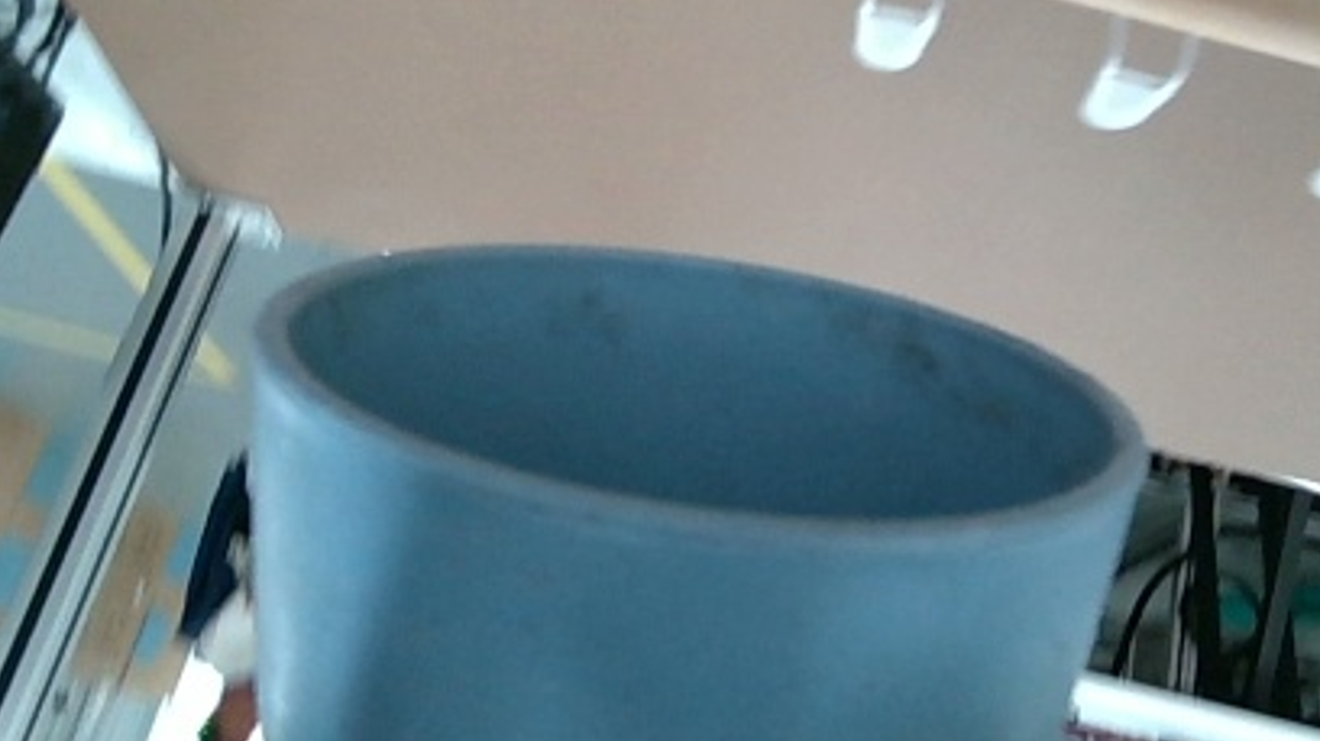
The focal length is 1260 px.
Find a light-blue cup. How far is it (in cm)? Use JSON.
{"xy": [684, 580], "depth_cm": 8.8}
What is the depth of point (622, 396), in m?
0.15
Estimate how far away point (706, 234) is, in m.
0.82
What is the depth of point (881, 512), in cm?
15.3
